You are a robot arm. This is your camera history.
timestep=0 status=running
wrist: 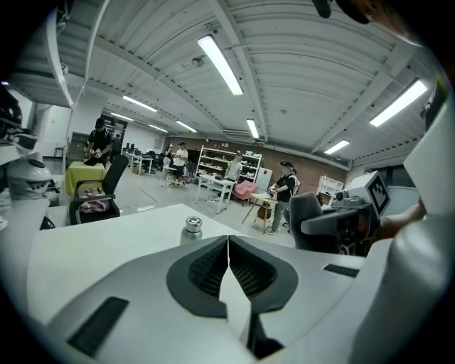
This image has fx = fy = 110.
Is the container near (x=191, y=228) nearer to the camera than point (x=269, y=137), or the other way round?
the container near (x=191, y=228)
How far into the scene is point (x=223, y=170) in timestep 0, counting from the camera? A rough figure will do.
around 4.7 meters
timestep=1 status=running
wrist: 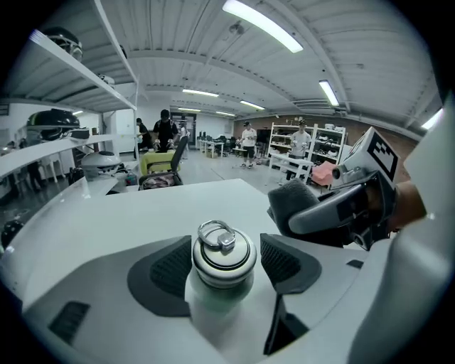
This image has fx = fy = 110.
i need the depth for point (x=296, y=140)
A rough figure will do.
around 1.9 meters
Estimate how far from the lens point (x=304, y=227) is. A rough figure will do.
around 0.1 meters
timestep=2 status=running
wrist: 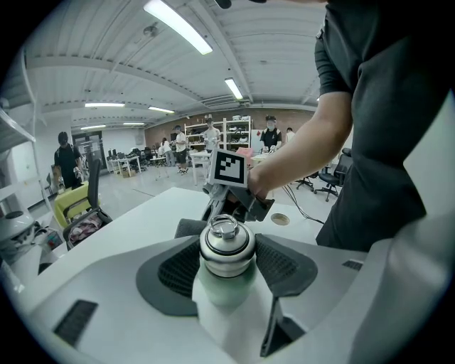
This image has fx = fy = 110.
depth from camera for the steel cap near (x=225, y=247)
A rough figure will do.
around 0.1 meters
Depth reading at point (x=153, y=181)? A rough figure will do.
around 2.9 meters
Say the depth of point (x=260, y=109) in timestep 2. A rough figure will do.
around 3.6 meters
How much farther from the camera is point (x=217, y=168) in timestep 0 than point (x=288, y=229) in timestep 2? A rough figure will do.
4.5 meters
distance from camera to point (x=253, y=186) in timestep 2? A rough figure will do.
around 0.2 meters
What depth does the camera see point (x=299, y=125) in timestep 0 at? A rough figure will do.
around 2.6 meters
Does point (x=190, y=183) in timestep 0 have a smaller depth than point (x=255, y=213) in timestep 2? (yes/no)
no
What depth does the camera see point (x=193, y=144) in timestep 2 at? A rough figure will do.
around 4.5 meters
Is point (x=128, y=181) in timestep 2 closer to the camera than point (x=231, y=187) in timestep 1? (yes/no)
no
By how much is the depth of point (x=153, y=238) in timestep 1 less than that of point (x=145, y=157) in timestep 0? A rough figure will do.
3.8 meters
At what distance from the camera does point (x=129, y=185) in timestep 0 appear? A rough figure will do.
around 2.5 meters
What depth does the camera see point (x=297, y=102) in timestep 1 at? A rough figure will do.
around 2.9 meters
